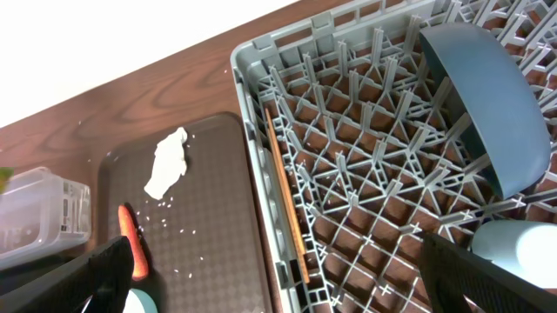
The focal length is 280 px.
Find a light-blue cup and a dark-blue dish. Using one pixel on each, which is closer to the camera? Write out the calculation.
Light-blue cup: pixel (522, 248), depth ≈ 26.9 cm
Dark-blue dish: pixel (487, 104), depth ≈ 22.7 cm
Comparison: 22.7 < 26.9
Closer: dark-blue dish
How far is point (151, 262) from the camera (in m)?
0.472
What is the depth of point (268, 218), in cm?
34.3
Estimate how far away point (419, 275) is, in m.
0.362
